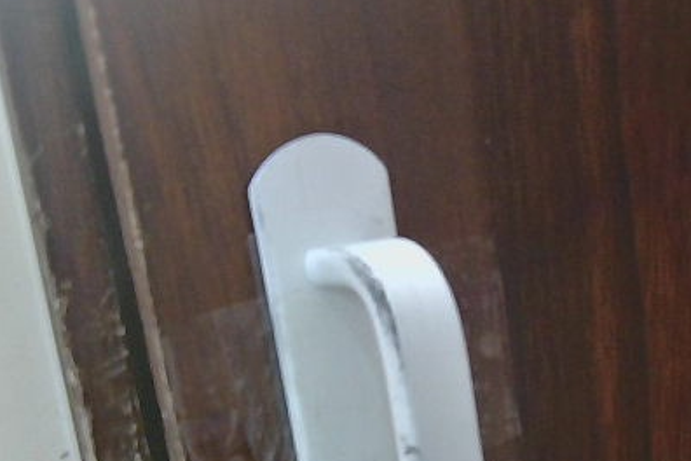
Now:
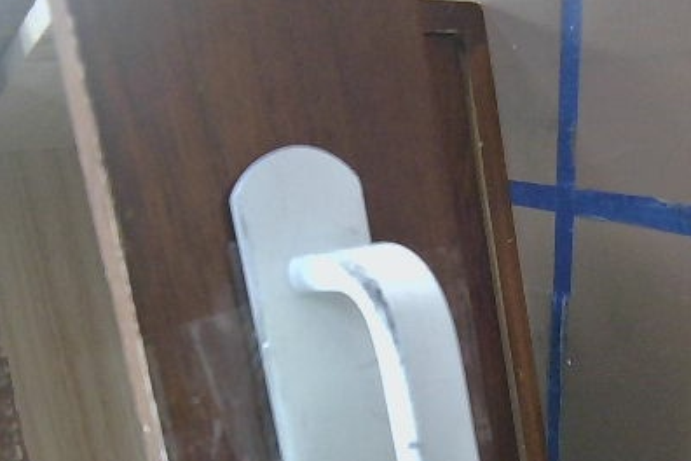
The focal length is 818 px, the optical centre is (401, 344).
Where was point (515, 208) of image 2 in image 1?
out of view
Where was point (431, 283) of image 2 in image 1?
moved
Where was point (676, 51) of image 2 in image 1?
out of view
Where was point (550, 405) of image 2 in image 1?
out of view
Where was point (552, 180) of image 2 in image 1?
out of view
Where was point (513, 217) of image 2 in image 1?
out of view
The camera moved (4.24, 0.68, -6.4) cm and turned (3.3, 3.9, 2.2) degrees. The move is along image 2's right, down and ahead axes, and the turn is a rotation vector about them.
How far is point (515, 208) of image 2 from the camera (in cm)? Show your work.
Same point in image 1: out of view, so can't triangulate
Estimated depth ≈ 31.8 cm
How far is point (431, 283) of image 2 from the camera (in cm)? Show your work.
Same point in image 1: it moved, so can't triangulate
Estimated depth ≈ 13.8 cm
